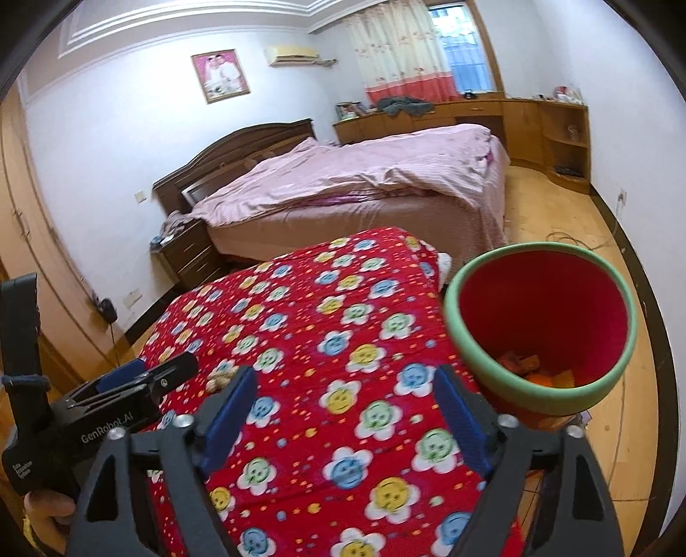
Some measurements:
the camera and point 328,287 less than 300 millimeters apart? No.
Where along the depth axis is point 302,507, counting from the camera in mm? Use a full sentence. Point 302,507 appears at a camera distance of 162 millimeters.
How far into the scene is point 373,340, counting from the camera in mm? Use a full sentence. In this image, the depth of point 373,340 is roughly 288 millimeters.
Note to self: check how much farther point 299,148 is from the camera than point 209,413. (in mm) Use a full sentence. In this image, point 299,148 is behind point 209,413 by roughly 2471 millimeters.
